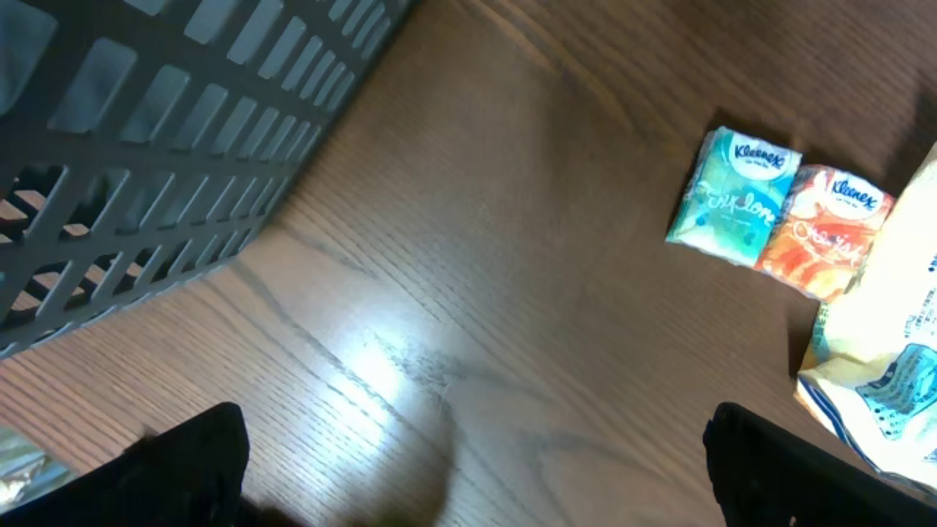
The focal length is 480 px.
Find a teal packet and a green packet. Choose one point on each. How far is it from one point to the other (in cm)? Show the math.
Teal packet: pixel (747, 169), depth ≈ 28.1 cm
Green packet: pixel (34, 475), depth ≈ 36.7 cm
Offset in the image plane ≈ 55.1 cm
Depth offset = 36.7 - 28.1 = 8.6 cm
Total distance = √(offset in the image plane² + depth offset²) = √(55.1² + 8.6²) = 55.8 cm
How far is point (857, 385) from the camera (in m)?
0.270
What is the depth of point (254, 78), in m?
0.177
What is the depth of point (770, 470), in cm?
7.5
